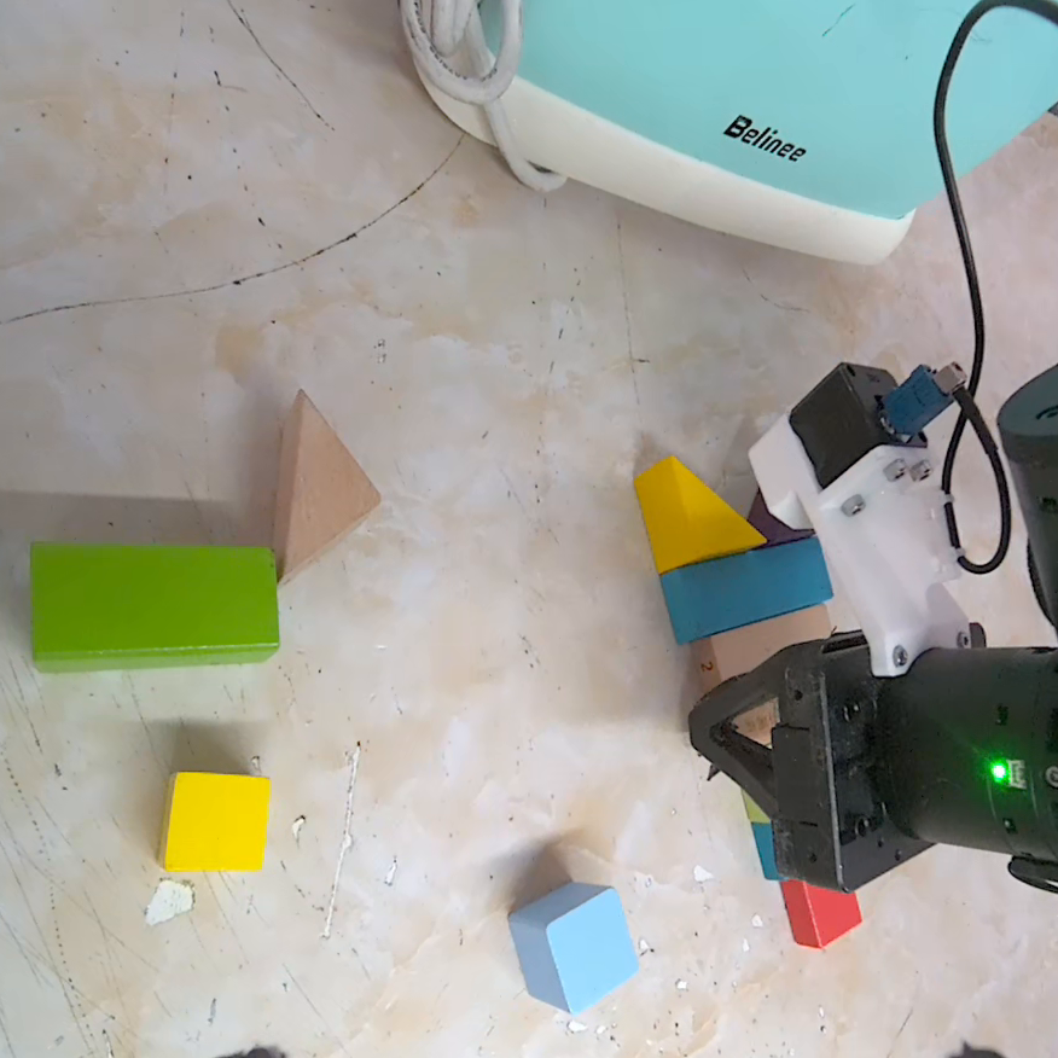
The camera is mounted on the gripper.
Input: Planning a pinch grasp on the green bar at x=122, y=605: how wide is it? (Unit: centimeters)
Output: Something like 3.1 centimetres.
